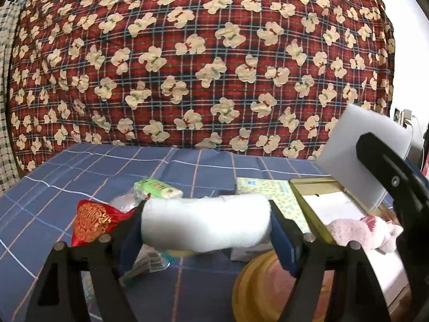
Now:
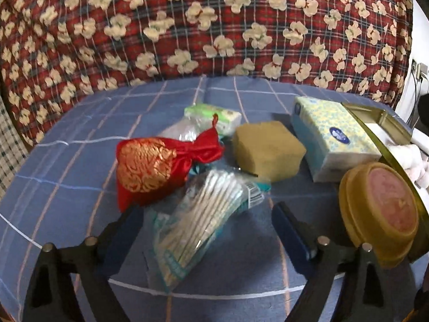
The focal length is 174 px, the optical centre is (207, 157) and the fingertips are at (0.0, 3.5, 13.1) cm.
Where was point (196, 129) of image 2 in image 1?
[135, 202]
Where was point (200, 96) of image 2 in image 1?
[161, 168]
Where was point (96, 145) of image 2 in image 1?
[68, 195]
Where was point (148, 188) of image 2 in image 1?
[89, 240]
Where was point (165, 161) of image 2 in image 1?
[103, 224]
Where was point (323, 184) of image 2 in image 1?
[239, 263]
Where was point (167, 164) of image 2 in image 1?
[104, 226]
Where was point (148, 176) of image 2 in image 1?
[89, 231]
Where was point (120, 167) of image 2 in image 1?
[75, 219]
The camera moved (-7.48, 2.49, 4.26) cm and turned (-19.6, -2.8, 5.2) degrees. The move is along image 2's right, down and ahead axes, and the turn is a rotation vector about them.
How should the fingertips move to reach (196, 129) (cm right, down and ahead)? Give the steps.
In image 1: (135, 202)
Lens distortion: too large to triangulate
Estimated depth ~ 19.6 cm
Right of the camera = (x - centre x) * depth / focal length = (196 - 207) * 19.6 / 174 = -1.2 cm
Down from the camera = (y - centre y) * depth / focal length = (129 - 157) * 19.6 / 174 = -3.2 cm
From the fingertips = (right, down, depth) - fingertips = (-1.2, -3.2, 19.6) - (0.0, 3.5, 13.1) = (-1.2, -6.7, 6.5) cm
Would the fingertips close on that exact spot? no
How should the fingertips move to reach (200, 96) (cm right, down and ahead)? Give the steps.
In image 1: (161, 168)
Lens distortion: small
With the camera's turn undone = (161, 168) rotated by (19.6, 2.8, -5.2) degrees = (167, 111)
Shift in x = 167 - 200 = -33 px
Pixels from centre = 167 - 207 = -40 px
Depth = (focal length * move right - pixels from centre * move ahead) / shift = (174 * (-7.48) - (-40) * 4.26) / (-33) = (-1301.52 - (-170.4)) / (-33) = -1131.12 / (-33) = 34.3 cm
Right of the camera ~ -1.4 cm
Down from the camera ~ -12.5 cm
From the fingertips = (right, down, depth) - fingertips = (-1.4, -12.5, 34.3) - (0.0, 3.5, 13.1) = (-1.4, -16.0, 21.2) cm
Would the fingertips close on that exact spot? no
